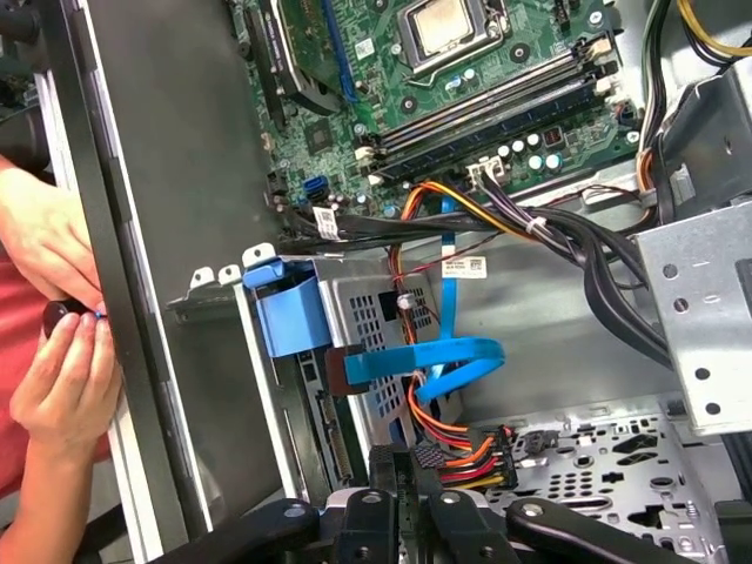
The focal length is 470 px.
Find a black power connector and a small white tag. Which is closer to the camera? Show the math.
Black power connector: at (507, 456), depth ≈ 18.0 cm
Small white tag: at (467, 266), depth ≈ 26.9 cm
Comparison: 18.0 < 26.9
Closer to the camera: black power connector
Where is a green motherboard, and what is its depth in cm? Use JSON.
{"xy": [470, 71], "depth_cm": 29.5}
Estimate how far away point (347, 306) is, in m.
0.217
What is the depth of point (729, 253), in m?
0.129
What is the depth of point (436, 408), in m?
0.281
